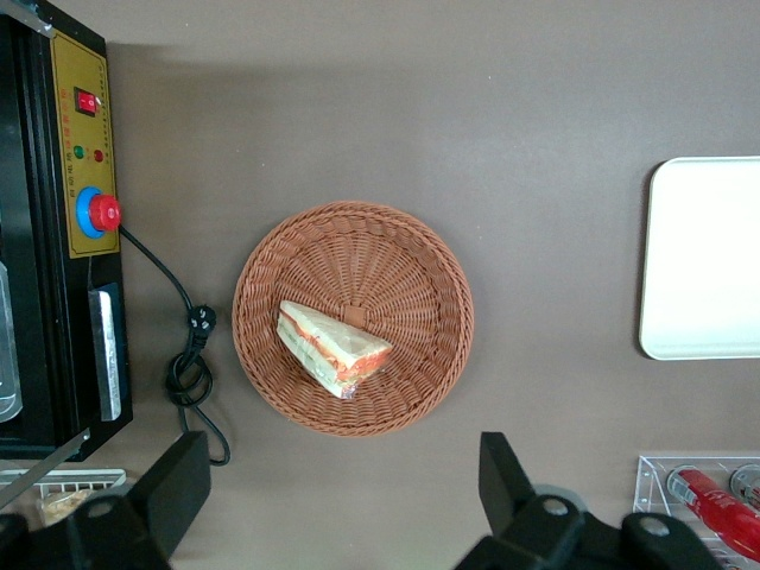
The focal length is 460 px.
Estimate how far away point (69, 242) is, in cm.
48.3
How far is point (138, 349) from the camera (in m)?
0.618
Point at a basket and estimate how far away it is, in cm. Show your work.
Pixel: (410, 255)
Opposite edges: (232, 319), (473, 319)
Size in the image = 473 - 232 = 241 px
Real size ~ 29.2 cm
Distance = focal length * real size / size in the image = 460 * 29.2 / 241 = 55.7 cm
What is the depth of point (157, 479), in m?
0.115
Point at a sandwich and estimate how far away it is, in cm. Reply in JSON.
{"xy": [331, 349], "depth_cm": 50.7}
